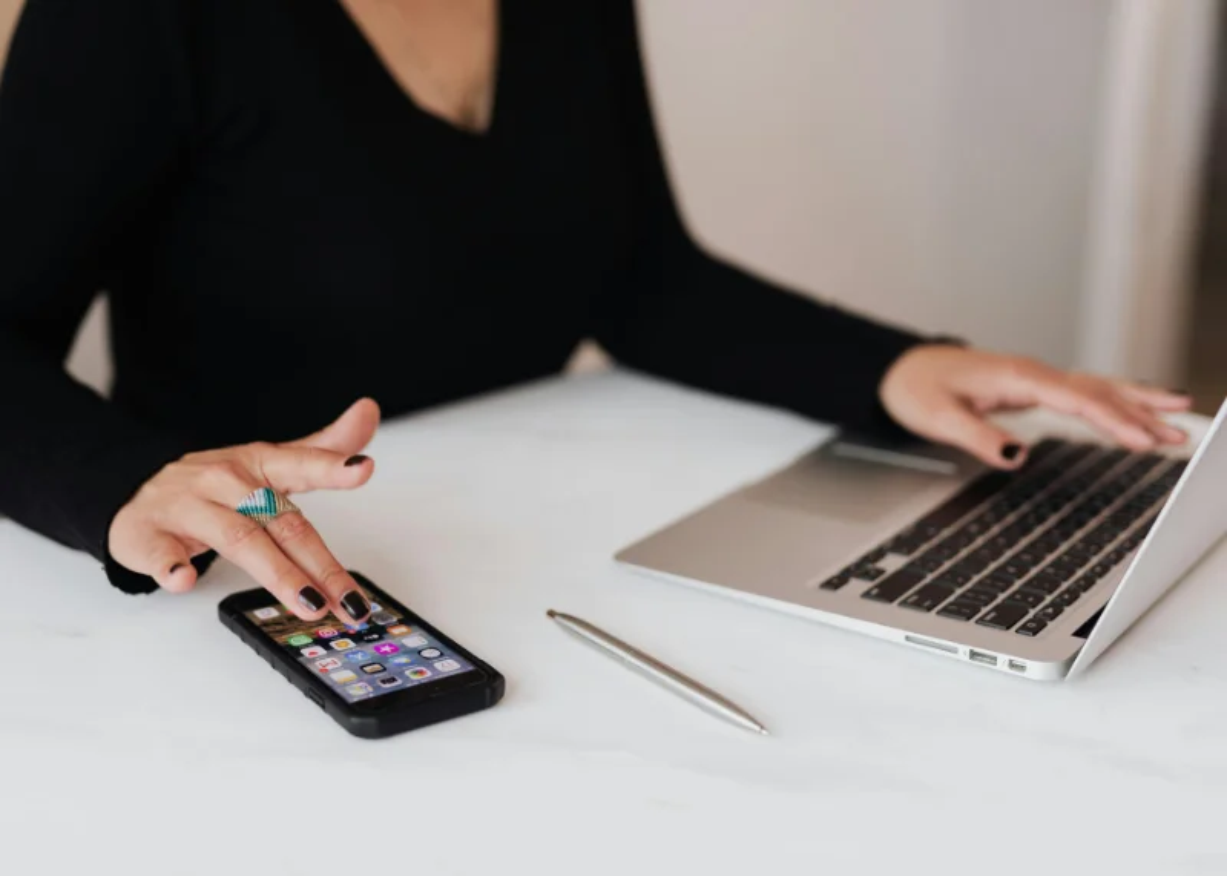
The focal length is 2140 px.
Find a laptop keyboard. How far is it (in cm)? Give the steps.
Position in the image: (1020, 537)
Endpoints: (824, 589), (1186, 464)
Size in the image = √((1186 - 824)² + (589 - 464)²) = 383 px
Real size ≈ 20.1 cm
Depth = focal length × real size / size in the image = 2140 × 20.1 / 383 = 112.3 cm
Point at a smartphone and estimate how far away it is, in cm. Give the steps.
Position in the image: (365, 661)
Endpoints: (221, 619), (497, 701)
Size in the image = √((497 - 221)² + (701 - 619)²) = 288 px
Real size ≈ 13.2 cm
Depth = focal length × real size / size in the image = 2140 × 13.2 / 288 = 98.1 cm
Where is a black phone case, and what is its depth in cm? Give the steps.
Position in the image: (387, 714)
Endpoints: (221, 622), (494, 704)
Size in the image = √((494 - 221)² + (704 - 622)²) = 285 px
Real size ≈ 12.7 cm
Depth = focal length × real size / size in the image = 2140 × 12.7 / 285 = 95.4 cm
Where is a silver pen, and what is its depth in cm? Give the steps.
Position in the image: (658, 672)
Endpoints: (548, 611), (767, 734)
Size in the image = √((767 - 548)² + (734 - 611)²) = 251 px
Real size ≈ 11.6 cm
Depth = focal length × real size / size in the image = 2140 × 11.6 / 251 = 98.9 cm
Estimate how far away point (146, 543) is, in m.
1.06
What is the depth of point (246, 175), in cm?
133.0
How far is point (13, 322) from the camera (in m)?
1.25
